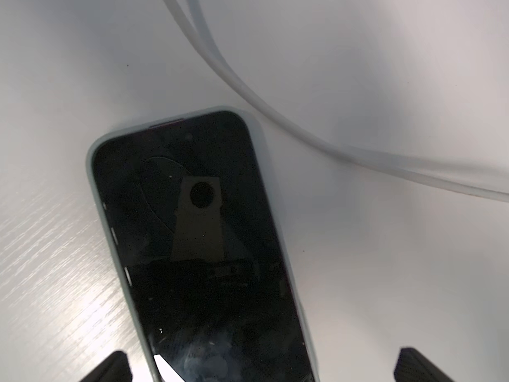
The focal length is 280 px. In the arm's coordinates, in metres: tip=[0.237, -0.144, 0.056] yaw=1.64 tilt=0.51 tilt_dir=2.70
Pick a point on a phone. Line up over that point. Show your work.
Phone: pixel (182, 202)
Where the gripper would land: (243, 309)
Offset right in the picture ≈ -0.027 m
Offset up in the picture ≈ 0.048 m
Picture right, in the arm's axes = (cos(yaw), sin(yaw)) = (cos(1.64), sin(1.64)) = (-0.069, 0.998)
Picture up, in the arm's axes = (-sin(yaw), cos(yaw)) = (-0.998, -0.069)
Move = offset right × picture right + offset up × picture up = -0.027 × (-0.069, 0.998) + 0.048 × (-0.998, -0.069) = (-0.046, -0.030) m
Goal = tip + move = (0.237, -0.144) + (-0.046, -0.030) = (0.191, -0.174) m
Distance to move = √((-0.046)² + (-0.030)²) = 0.055 m
Lined up before the move (within 0.02 m)? 0.055 ≥ 0.02, so no
